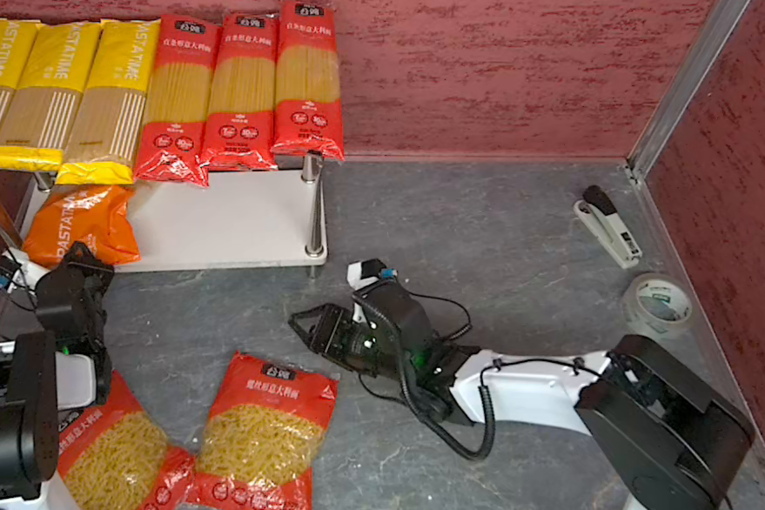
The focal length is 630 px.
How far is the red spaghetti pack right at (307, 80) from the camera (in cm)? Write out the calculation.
Real size ≈ 8.4 cm
Opposite edges: (275, 80), (339, 80)
Size in the image = 339 − 275 = 64 px
Distance from the camera = focal length × real size / size in the image = 630 × 8.4 / 64 = 82.7 cm
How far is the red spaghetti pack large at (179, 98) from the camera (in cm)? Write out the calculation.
Real size ≈ 8.6 cm
Opposite edges: (145, 96), (213, 100)
Size in the image = √((213 − 145)² + (100 − 96)²) = 68 px
Distance from the camera = focal length × real size / size in the image = 630 × 8.6 / 68 = 79.7 cm
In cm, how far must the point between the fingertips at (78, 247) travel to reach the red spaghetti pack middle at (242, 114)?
36.8
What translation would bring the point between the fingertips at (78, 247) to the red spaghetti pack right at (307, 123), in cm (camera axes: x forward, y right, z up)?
-19.1, 34.5, 15.8
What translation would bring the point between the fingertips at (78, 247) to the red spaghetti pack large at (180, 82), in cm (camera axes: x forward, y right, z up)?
-14.6, 18.4, 21.6
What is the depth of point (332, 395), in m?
0.904
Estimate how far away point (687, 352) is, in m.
0.985
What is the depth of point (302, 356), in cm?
96.7
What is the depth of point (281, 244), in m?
1.018
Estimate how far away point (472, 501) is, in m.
0.840
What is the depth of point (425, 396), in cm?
69.4
